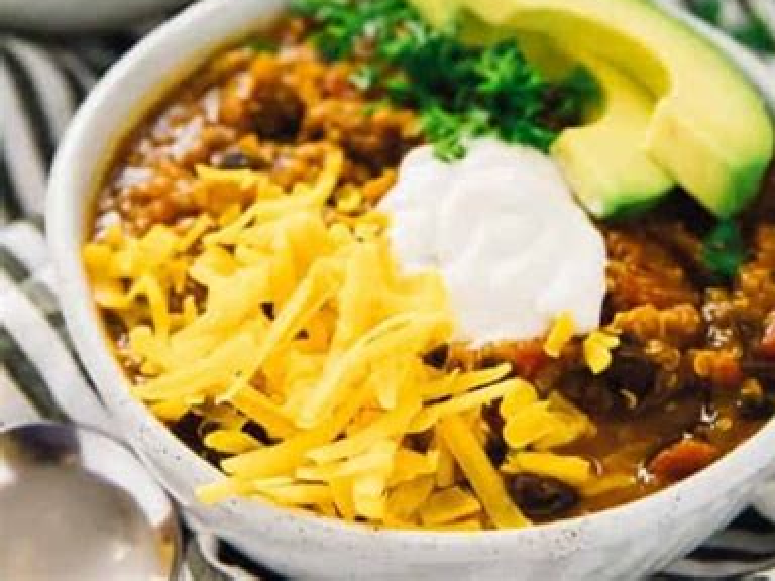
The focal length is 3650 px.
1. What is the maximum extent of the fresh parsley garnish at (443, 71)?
Around 0.056 m long.
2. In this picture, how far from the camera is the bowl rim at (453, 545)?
That's 0.589 m.
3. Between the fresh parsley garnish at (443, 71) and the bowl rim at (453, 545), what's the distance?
It comes to 0.111 m.
